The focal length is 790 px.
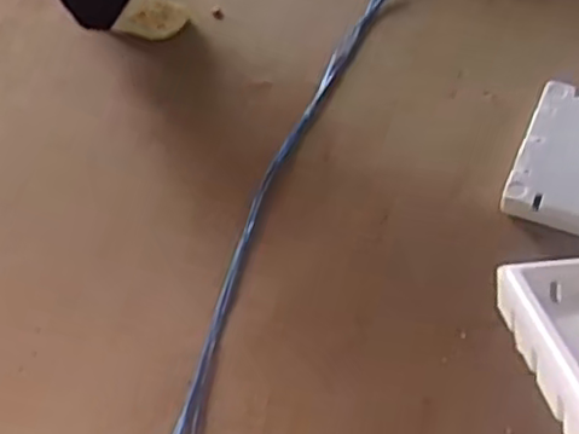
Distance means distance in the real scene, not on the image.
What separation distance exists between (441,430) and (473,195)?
0.523m

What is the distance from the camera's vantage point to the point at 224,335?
148.9 cm

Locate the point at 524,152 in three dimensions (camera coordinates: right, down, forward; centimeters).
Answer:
(47.4, -13.0, 158.0)

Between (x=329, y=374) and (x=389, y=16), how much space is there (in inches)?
36.02

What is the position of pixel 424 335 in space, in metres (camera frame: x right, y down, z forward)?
(0.250, 0.219, 1.456)

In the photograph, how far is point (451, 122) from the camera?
1779 millimetres

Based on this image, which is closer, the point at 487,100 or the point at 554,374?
the point at 554,374

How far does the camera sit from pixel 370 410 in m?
1.390

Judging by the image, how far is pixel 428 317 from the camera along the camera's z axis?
1.479 meters

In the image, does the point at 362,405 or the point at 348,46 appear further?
the point at 348,46

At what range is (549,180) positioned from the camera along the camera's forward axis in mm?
1561

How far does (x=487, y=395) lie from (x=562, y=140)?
56.8 cm

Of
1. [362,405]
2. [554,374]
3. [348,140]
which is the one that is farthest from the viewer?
[348,140]

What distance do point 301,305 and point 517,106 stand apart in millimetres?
770

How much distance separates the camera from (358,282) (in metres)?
1.521

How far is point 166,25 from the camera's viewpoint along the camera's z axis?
2.040 metres

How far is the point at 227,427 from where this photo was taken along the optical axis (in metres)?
1.415

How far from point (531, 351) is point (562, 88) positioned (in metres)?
0.981

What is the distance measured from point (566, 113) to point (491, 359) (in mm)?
575

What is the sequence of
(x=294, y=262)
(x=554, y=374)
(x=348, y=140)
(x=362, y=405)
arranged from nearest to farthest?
(x=554, y=374)
(x=362, y=405)
(x=294, y=262)
(x=348, y=140)

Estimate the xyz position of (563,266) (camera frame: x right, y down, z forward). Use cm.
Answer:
(33.7, 6.1, 95.9)

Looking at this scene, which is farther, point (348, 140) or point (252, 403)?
point (348, 140)

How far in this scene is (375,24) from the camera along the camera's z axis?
1.876 m
